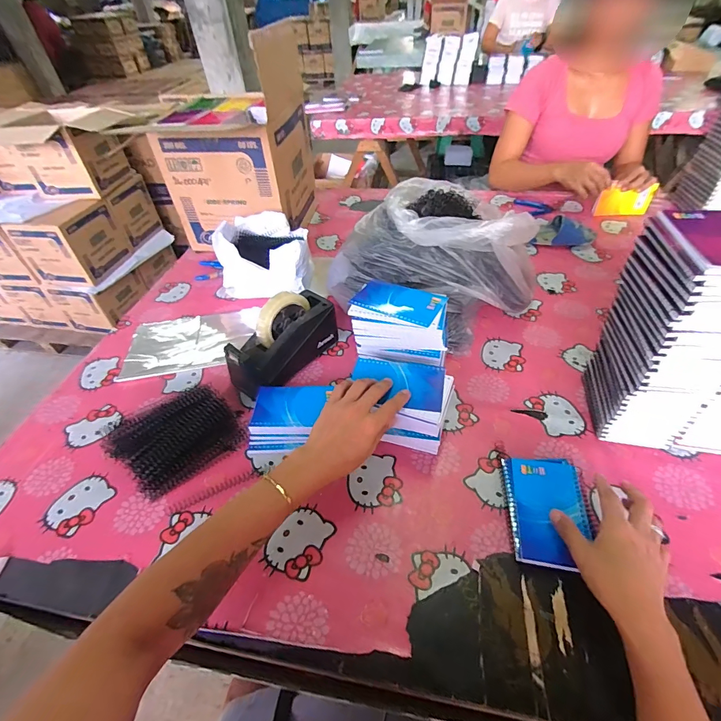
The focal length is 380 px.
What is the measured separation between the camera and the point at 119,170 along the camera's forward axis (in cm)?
201.6

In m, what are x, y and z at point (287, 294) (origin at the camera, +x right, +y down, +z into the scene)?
(-0.125, -0.113, 0.650)

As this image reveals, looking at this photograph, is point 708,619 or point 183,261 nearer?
point 708,619

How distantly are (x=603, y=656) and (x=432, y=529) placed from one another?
0.203 metres

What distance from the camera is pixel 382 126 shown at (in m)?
2.029

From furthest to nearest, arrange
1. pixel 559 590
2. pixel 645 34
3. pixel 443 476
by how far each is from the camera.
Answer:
1. pixel 645 34
2. pixel 443 476
3. pixel 559 590

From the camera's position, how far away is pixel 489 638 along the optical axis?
40.3cm

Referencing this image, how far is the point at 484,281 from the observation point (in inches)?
27.21

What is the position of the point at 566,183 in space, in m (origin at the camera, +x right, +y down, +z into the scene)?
(0.560, -0.482, 1.032)

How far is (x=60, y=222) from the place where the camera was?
5.825ft

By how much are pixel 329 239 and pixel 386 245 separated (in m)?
0.460

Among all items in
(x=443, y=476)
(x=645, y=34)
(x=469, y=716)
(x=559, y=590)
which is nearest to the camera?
(x=469, y=716)

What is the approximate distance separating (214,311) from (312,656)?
0.674m

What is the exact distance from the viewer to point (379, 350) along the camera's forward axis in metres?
0.597

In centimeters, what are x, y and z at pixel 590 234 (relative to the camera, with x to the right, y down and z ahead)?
(57.5, -31.5, 94.8)

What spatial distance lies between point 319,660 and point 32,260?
2.256 m

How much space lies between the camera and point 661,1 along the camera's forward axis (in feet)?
3.128

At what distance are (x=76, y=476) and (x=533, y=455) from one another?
0.683 m

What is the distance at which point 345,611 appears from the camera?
428mm

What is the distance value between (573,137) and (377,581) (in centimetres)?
130.1

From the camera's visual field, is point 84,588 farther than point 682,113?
No

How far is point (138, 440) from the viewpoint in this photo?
1.822 feet

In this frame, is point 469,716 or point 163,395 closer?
point 469,716
